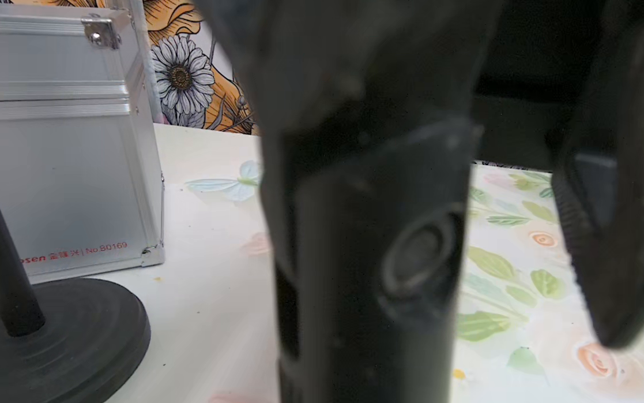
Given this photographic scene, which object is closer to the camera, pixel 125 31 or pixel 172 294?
pixel 172 294

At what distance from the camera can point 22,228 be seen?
28.7 centimetres

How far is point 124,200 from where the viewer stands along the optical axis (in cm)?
30.1

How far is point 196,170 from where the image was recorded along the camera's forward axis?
0.51 m

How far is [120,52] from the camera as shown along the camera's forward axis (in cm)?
27.5

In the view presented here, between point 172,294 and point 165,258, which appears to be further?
point 165,258

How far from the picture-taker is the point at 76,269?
307 mm

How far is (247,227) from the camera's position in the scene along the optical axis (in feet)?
1.26

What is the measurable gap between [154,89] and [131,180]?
0.53m

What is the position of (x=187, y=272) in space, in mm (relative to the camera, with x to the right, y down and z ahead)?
(-104, 54, 317)

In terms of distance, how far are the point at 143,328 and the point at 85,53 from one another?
15.9 cm

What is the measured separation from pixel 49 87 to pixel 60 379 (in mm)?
162

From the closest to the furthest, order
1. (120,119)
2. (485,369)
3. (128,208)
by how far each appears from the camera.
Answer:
(485,369)
(120,119)
(128,208)

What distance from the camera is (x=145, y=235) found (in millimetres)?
315

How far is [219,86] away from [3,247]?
56.1 centimetres

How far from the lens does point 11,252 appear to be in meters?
0.22

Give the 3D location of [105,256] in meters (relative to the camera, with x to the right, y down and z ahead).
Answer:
(-0.160, 0.041, 0.311)

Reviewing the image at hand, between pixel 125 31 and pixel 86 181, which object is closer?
pixel 86 181

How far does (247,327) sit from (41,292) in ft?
0.42

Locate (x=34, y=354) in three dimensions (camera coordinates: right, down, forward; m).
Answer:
(-0.151, 0.077, 0.219)

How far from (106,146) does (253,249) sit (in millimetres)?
128

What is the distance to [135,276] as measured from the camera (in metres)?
0.31

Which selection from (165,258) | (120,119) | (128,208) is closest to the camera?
(120,119)
